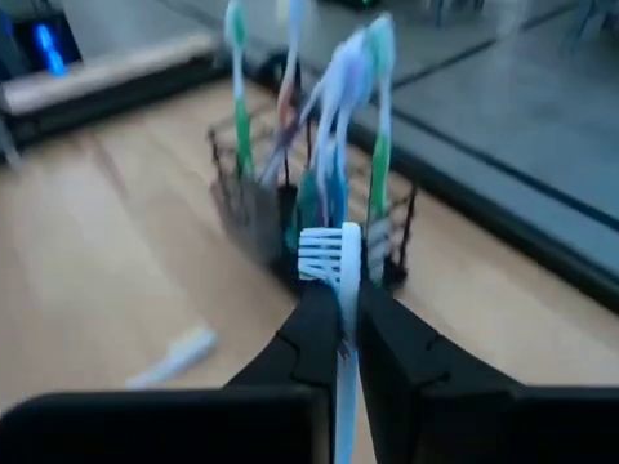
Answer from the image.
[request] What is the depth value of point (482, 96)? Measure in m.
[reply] Approx. 2.226 meters.
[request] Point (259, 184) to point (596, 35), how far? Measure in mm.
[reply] Approx. 3443 millimeters.
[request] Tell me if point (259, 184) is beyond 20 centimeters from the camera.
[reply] Yes.
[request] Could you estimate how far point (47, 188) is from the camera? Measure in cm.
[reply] Approx. 42.9 centimeters.
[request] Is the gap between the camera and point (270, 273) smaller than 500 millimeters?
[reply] Yes.
